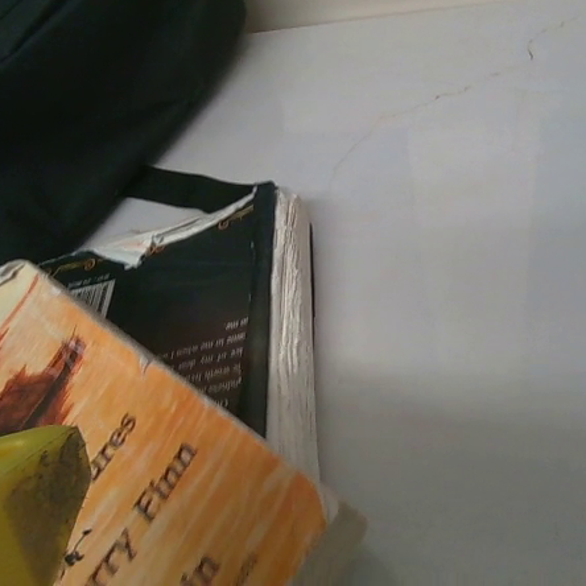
**Question:** Measured horizontally, which is nearer the right border of the photo: the dark book at (199, 316) or the dark mass at (34, 71)?
**Answer:** the dark book

**Question:** Suppose this photo were printed on window glass so it reads correctly from indoors. Seen from indoors, is the dark mass at (34, 71) to the left or right of the dark book at (199, 316)?
**Answer:** left

